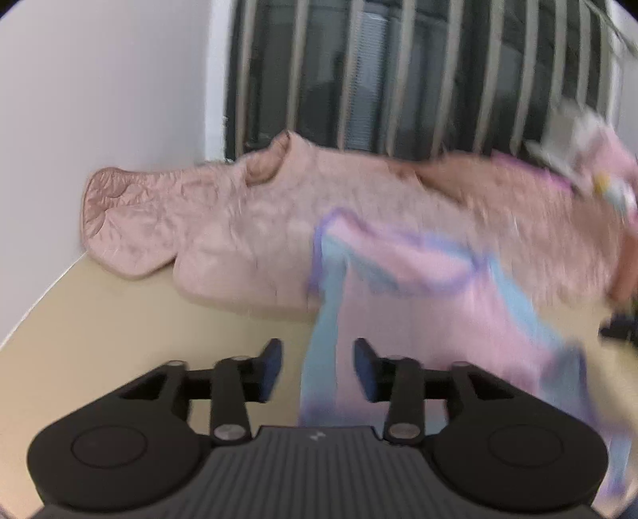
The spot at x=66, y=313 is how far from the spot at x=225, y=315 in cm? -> 19
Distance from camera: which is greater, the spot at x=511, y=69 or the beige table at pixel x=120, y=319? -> spot at x=511, y=69
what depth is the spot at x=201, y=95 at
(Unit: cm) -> 69
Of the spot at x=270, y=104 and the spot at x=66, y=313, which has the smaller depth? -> spot at x=66, y=313
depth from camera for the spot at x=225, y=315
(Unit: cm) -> 27
